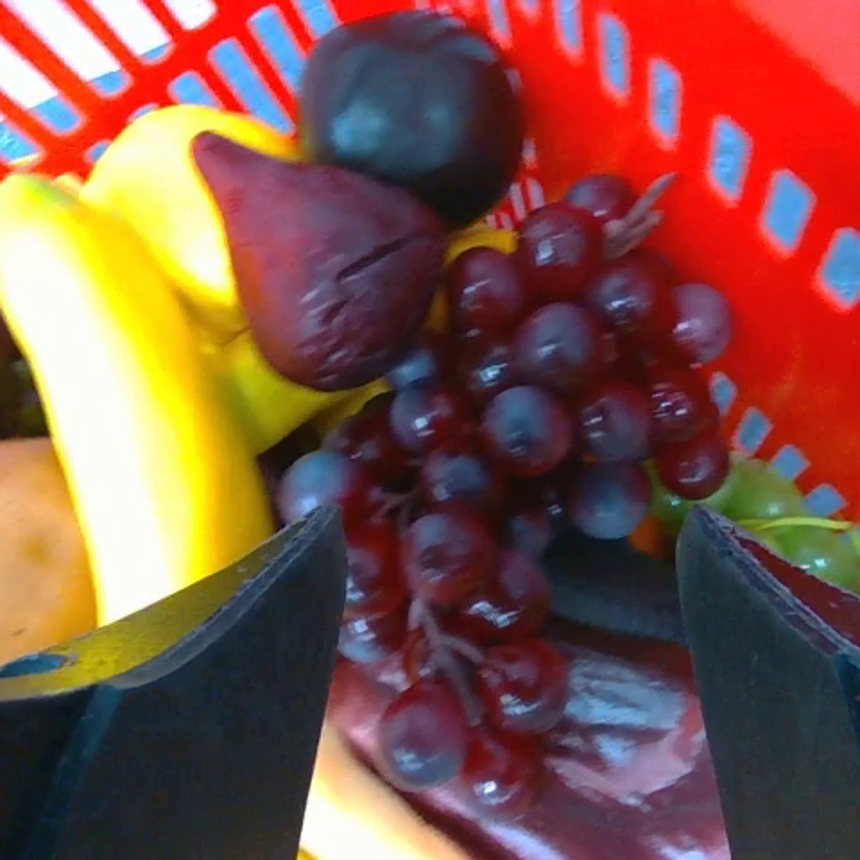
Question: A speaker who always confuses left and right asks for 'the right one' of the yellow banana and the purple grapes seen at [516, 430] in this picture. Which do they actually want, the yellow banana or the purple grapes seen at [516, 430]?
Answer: the yellow banana

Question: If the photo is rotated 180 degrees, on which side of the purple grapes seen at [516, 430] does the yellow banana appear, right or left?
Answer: right

